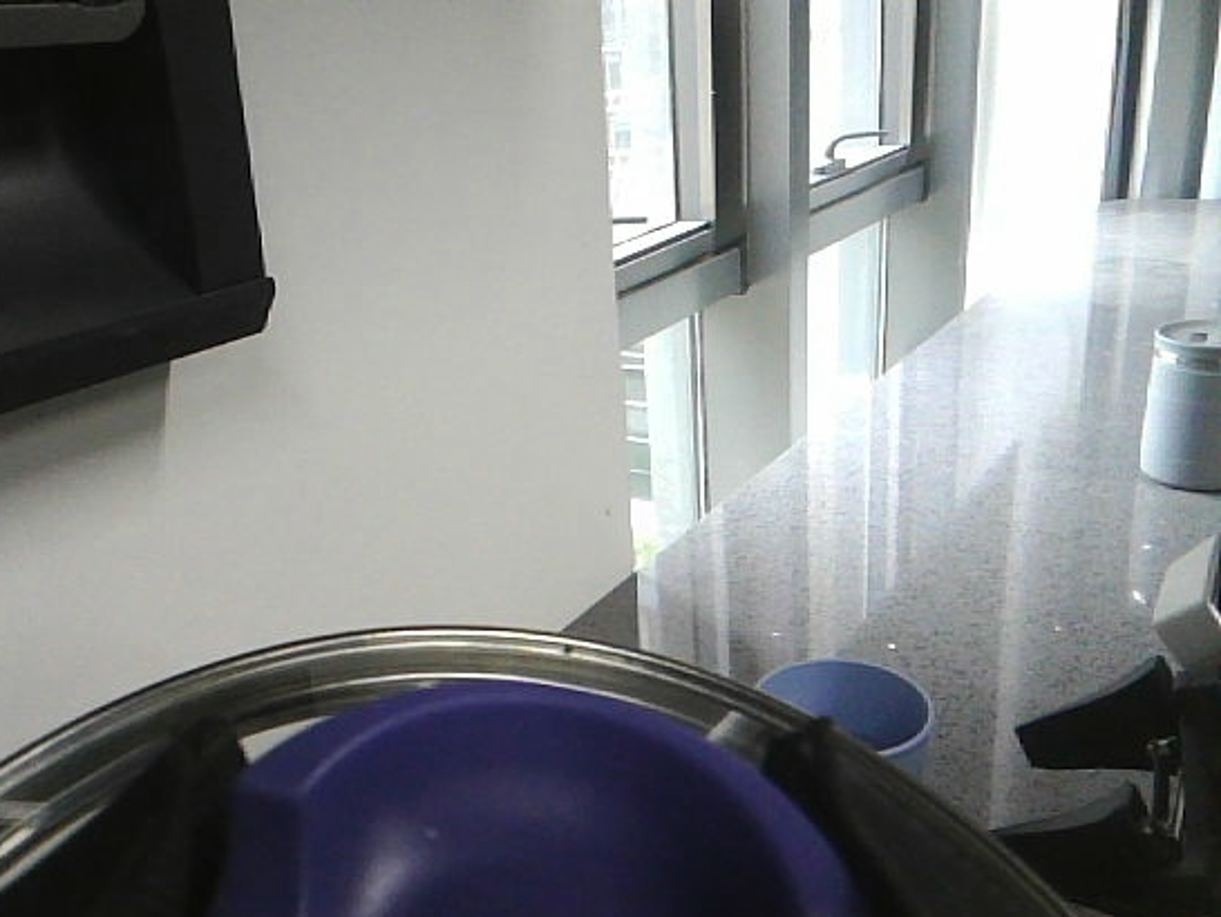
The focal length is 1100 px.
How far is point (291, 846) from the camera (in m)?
0.089
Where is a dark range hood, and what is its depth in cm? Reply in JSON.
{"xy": [25, 211], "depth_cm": 40.8}
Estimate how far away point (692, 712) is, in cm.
17.5
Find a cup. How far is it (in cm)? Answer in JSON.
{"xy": [875, 703], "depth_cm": 55.3}
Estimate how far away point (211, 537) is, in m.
0.544
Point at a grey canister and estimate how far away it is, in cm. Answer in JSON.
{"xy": [1184, 392], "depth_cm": 95.2}
